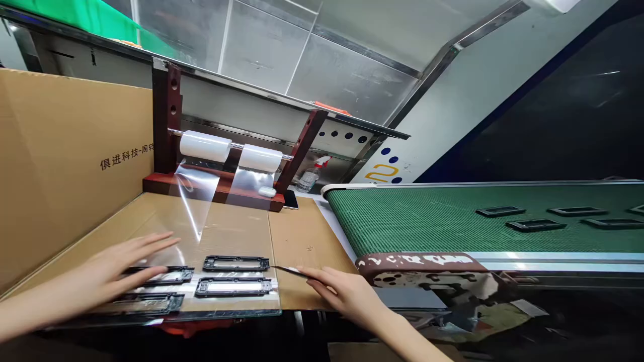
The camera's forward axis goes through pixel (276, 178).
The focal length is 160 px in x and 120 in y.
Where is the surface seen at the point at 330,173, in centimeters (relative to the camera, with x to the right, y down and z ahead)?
(26.2, -3.4, 75.9)

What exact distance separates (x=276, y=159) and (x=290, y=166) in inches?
2.05

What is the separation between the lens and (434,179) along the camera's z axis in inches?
33.68

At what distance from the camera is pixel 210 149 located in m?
0.414

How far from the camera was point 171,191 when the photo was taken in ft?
1.287

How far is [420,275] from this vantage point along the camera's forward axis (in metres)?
0.280

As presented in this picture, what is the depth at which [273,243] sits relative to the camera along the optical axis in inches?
15.19

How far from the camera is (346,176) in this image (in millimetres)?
754

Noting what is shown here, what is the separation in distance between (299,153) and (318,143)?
10.74 inches

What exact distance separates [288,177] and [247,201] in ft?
0.509

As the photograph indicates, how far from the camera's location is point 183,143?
0.396m

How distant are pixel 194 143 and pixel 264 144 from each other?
0.403m

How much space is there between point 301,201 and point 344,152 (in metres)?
0.354

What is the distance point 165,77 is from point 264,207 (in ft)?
1.466

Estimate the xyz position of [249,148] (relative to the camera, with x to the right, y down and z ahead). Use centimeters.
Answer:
(-7.6, -10.8, 43.2)

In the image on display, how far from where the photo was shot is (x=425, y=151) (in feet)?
2.385

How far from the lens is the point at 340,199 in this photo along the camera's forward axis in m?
0.547

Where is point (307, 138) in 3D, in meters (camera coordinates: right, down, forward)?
(0.083, -0.142, 0.420)
